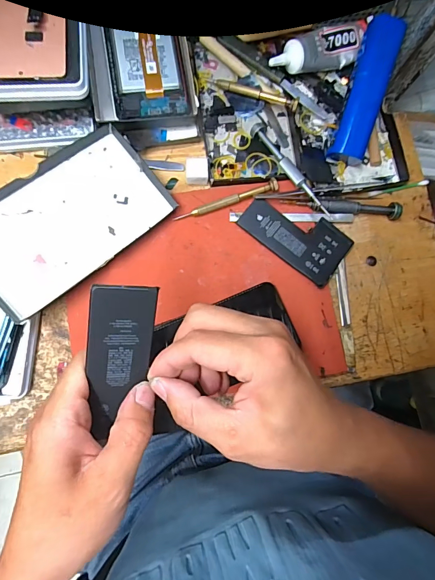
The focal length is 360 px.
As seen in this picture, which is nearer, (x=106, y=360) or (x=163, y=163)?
(x=106, y=360)

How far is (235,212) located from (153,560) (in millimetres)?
321

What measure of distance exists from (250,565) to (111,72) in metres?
0.45

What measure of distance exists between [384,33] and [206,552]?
0.48 m

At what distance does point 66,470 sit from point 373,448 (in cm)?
18.6

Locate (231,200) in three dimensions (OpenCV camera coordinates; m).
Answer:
(0.014, -0.089, 0.359)

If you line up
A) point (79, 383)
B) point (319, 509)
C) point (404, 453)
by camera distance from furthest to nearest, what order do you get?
1. point (319, 509)
2. point (404, 453)
3. point (79, 383)

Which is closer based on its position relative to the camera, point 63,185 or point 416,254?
point 63,185

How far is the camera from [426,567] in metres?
0.24

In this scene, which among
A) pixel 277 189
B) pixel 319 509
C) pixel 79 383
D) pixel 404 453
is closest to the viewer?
pixel 79 383

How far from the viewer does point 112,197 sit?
34.7 centimetres

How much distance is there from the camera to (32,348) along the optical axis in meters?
0.33

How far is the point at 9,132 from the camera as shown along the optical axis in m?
0.34

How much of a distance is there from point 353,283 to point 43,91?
1.094 ft

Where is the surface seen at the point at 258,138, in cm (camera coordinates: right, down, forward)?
(4.3, -15.9, 37.6)

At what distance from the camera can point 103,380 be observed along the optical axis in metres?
0.23

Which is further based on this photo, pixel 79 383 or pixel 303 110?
pixel 303 110

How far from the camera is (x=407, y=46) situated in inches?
13.43

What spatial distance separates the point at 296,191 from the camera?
36.7cm

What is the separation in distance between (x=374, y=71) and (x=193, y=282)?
0.864 feet

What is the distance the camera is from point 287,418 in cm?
20.2

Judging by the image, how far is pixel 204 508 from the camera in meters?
0.34

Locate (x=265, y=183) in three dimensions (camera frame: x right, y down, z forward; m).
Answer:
(0.048, -0.108, 0.363)
